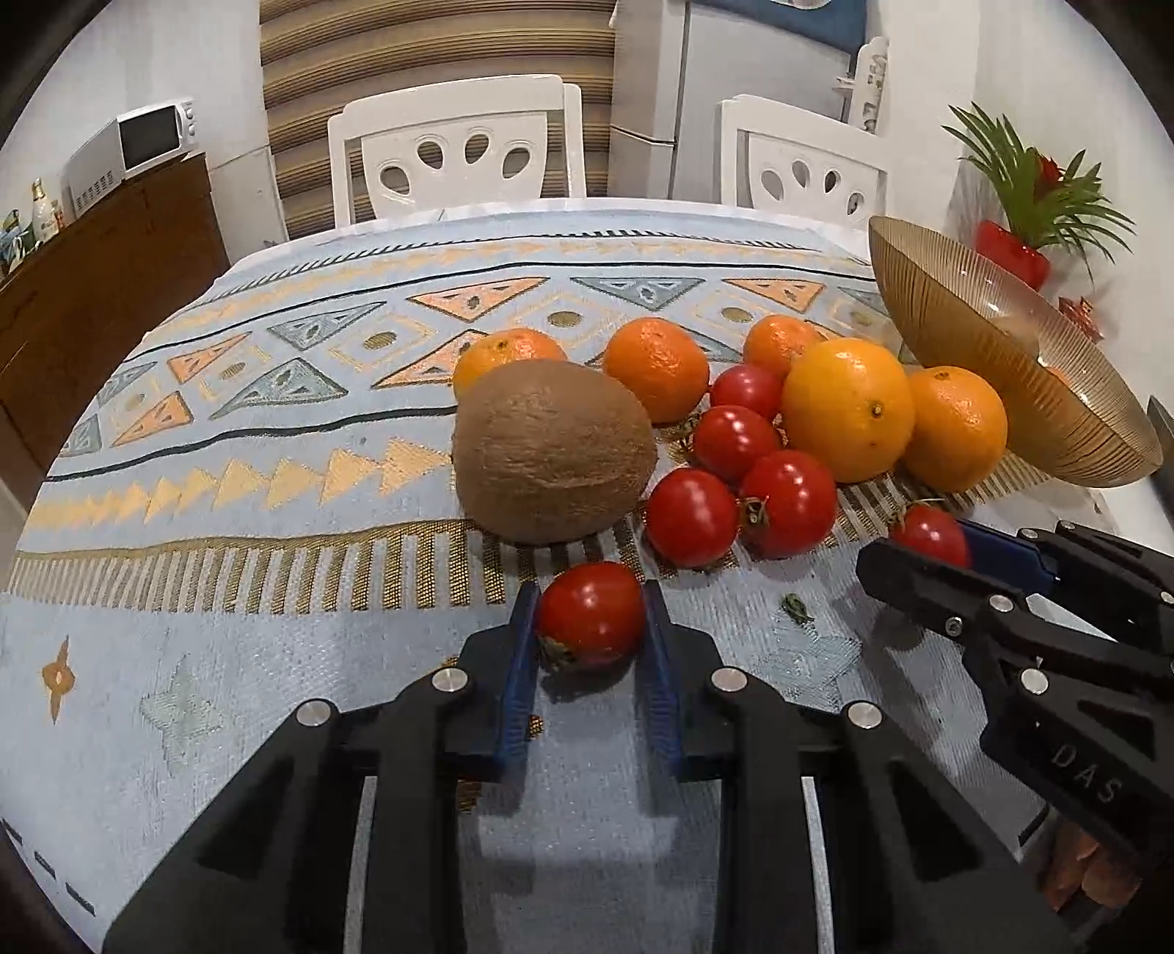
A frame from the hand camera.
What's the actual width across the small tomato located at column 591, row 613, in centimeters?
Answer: Roughly 2.6 centimeters.
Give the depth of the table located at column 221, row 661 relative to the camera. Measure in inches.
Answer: The camera is 4.0 inches from the table located at column 221, row 661.
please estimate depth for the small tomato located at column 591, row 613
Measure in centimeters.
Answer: It's roughly 10.0 centimeters from the lens.
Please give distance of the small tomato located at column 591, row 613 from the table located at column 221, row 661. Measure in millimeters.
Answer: About 123 millimeters.
